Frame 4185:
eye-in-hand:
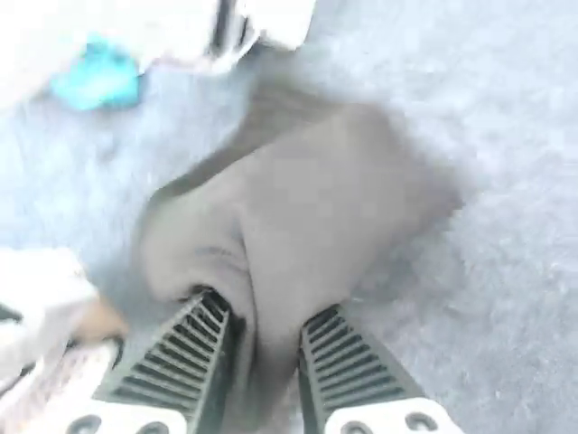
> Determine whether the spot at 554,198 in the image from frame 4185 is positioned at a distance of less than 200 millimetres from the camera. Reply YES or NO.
NO
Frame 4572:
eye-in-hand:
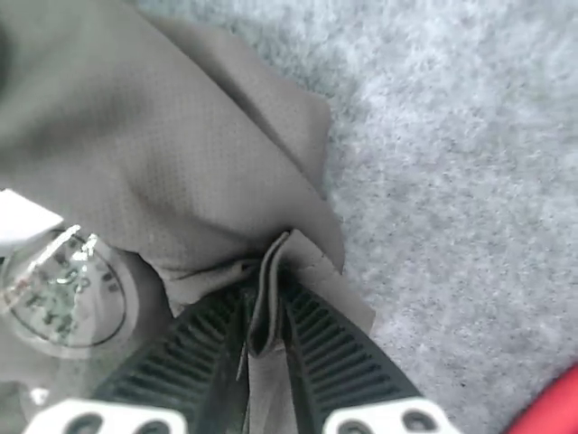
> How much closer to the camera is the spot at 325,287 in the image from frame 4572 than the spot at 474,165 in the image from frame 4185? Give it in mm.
180
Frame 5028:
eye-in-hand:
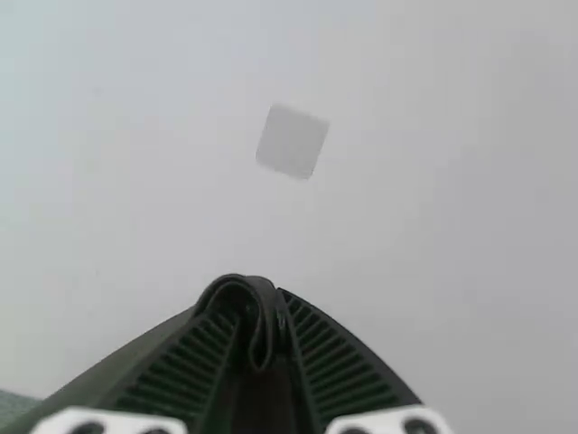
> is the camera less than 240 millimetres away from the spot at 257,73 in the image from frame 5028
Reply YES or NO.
NO
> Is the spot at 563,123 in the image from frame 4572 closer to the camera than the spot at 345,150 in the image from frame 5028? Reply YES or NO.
YES
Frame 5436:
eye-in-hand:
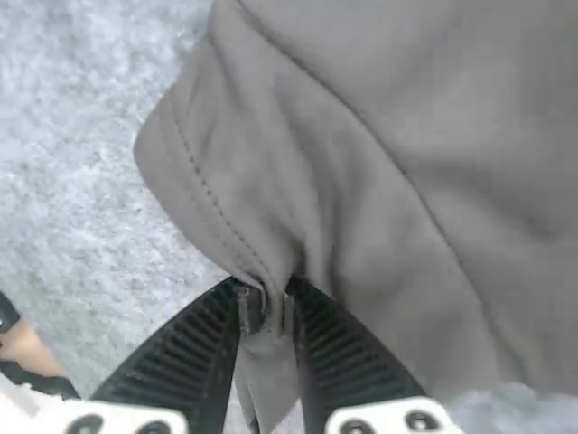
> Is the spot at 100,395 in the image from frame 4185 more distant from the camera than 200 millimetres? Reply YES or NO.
NO
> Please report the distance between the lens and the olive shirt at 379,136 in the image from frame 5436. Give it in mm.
103
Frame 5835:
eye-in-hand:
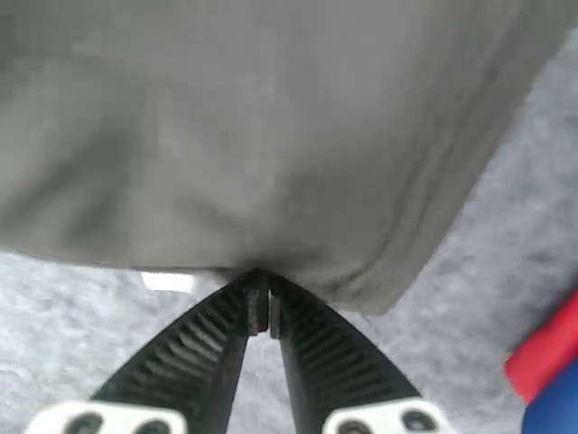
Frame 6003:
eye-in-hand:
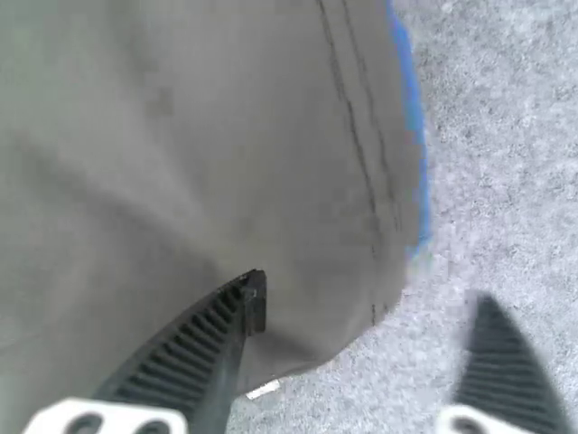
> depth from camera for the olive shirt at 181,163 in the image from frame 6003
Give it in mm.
159
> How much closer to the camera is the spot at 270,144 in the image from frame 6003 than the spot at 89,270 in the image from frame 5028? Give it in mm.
258
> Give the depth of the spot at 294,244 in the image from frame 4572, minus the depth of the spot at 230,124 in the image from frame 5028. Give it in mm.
-259
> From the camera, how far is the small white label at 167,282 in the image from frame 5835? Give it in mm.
153
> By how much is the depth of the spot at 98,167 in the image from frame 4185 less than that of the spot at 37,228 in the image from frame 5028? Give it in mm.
106
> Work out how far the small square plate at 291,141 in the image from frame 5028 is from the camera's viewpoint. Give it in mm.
385
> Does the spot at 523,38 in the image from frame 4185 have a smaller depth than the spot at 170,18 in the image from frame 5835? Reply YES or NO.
NO
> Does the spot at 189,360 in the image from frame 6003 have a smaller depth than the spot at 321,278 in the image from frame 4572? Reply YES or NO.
YES
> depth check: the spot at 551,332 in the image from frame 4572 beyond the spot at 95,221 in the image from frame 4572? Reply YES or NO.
YES
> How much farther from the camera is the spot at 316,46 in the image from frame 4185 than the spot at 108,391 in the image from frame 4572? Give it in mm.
231
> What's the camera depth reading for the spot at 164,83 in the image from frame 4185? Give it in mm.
306
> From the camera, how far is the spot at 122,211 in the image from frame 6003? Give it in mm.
159
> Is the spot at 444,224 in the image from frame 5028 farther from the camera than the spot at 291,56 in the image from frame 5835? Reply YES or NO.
YES
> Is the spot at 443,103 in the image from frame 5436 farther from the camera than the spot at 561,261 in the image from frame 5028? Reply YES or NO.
NO
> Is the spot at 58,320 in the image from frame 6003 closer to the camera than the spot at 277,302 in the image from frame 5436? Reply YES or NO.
NO
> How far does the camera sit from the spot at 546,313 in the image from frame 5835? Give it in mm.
149
